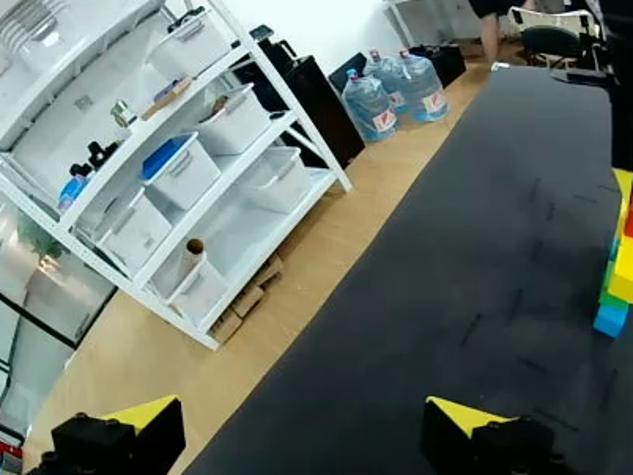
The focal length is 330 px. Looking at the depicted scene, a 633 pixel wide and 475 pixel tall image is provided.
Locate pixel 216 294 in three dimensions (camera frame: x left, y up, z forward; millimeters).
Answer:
(463, -261, 1471)

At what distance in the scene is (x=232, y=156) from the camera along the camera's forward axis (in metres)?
1.46

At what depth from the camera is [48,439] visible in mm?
1672

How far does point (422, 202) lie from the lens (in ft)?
1.51

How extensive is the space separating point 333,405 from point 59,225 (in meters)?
1.19

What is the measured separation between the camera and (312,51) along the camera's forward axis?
1973 millimetres

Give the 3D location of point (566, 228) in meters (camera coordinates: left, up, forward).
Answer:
(-0.296, 0.021, 0.313)

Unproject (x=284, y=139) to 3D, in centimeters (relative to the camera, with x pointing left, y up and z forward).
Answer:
(17.4, 55.2, 179.1)

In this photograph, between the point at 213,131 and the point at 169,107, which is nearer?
the point at 169,107

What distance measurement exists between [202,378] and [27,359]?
2237mm

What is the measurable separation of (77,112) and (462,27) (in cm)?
311.6

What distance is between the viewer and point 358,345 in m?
0.36

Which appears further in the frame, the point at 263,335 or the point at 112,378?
the point at 112,378

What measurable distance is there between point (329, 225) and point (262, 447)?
1409 millimetres

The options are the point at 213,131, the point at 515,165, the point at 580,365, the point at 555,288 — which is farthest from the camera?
the point at 213,131

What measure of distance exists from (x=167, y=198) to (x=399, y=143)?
132.3 cm

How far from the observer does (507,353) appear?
0.27 metres

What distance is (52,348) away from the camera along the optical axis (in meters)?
2.20

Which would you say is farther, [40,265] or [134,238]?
[40,265]

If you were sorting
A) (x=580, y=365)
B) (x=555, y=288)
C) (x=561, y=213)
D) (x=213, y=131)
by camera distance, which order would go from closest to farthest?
(x=580, y=365), (x=555, y=288), (x=561, y=213), (x=213, y=131)

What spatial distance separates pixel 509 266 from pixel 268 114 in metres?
1.63

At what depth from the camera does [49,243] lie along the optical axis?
84.94 inches

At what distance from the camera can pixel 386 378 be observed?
31.5 cm
